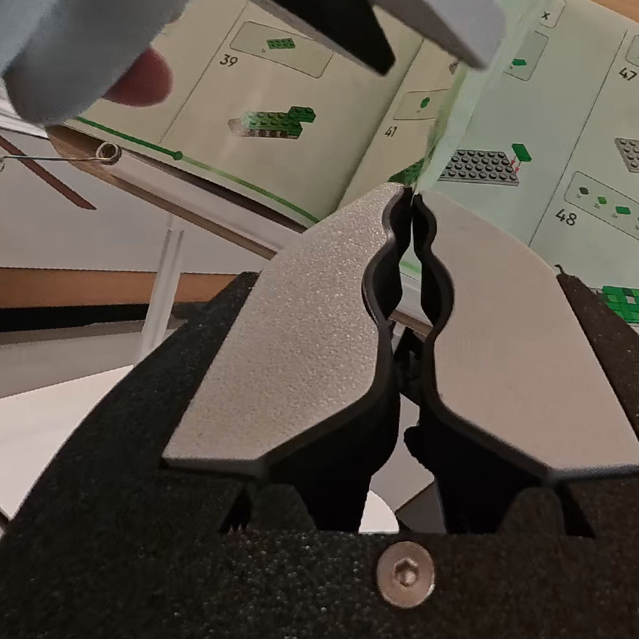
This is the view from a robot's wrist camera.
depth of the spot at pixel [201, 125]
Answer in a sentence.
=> In camera coordinates, the spot at pixel [201, 125] has a depth of 9.7 in.
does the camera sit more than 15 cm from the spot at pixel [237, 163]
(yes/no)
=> Yes
